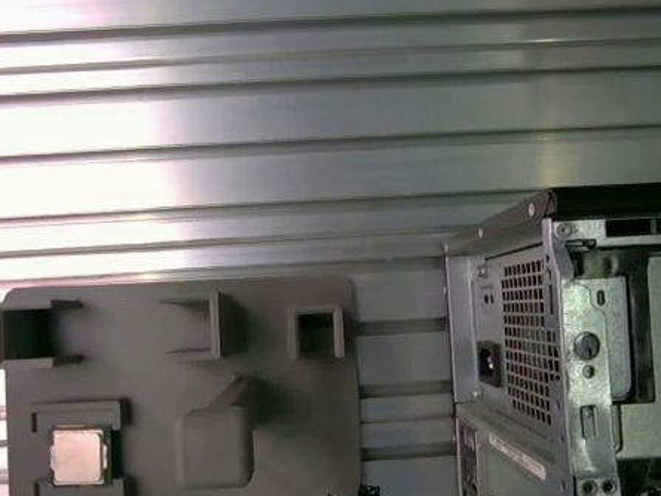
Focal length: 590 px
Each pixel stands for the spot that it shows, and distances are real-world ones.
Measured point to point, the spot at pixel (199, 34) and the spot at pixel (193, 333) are 0.194 m apart.
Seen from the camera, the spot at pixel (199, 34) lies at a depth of 0.391 m.
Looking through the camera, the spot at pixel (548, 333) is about 0.219 m away.
